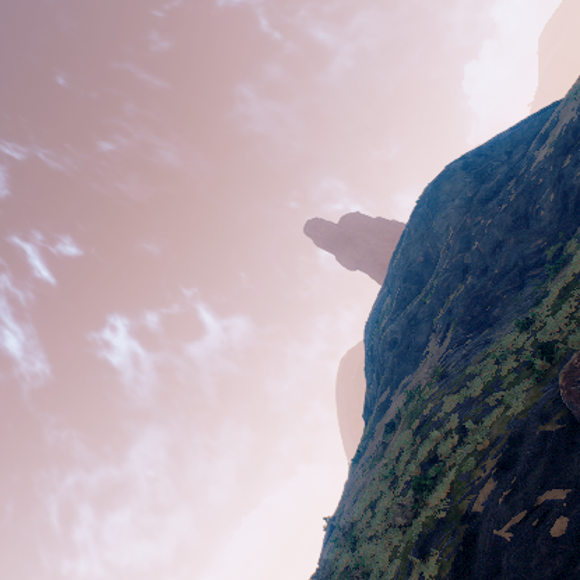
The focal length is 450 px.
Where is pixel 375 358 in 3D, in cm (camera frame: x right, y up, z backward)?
(845, -686, -4703)

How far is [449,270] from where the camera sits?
37.2 metres

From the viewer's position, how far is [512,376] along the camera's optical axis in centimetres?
1664

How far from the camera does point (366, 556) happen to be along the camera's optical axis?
638 inches

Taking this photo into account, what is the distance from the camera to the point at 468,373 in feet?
68.8

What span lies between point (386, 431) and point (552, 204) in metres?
16.8

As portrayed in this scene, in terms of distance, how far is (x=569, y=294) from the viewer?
17146mm

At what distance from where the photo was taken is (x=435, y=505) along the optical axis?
44.5 feet

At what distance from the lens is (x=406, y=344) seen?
38481mm

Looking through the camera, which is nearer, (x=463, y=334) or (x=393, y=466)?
(x=393, y=466)

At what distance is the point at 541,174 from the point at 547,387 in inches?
880

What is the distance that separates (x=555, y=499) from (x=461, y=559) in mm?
2565

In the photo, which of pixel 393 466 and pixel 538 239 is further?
pixel 538 239

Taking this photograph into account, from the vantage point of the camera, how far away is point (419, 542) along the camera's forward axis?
42.6 feet

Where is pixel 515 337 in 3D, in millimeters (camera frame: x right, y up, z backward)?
(9039, -1884, -19469)

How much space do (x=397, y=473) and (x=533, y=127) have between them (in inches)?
1392

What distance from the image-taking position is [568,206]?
26.9 metres

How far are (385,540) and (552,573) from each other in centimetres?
735

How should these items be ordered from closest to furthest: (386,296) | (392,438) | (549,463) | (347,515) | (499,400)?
1. (549,463)
2. (499,400)
3. (347,515)
4. (392,438)
5. (386,296)

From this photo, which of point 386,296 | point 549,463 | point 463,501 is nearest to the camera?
point 549,463

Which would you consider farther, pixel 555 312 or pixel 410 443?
pixel 410 443

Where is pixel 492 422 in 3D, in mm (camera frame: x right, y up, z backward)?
(6338, -4175, -15200)

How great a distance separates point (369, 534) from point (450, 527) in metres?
6.22
